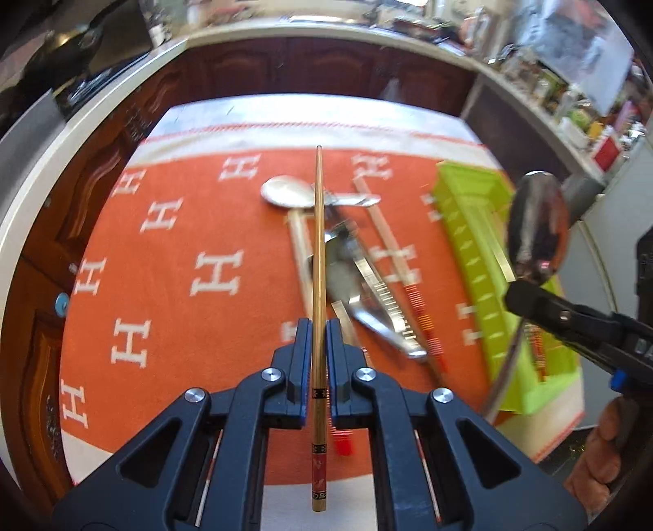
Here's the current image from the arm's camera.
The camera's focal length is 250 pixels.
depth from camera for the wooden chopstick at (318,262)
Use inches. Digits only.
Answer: 5.5
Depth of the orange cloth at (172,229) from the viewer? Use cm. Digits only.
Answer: 24.4
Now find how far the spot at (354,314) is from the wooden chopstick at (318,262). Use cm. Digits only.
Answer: 8.8
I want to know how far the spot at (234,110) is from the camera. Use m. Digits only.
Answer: 0.388
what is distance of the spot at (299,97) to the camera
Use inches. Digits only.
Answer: 16.9
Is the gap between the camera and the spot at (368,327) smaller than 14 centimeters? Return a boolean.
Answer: false
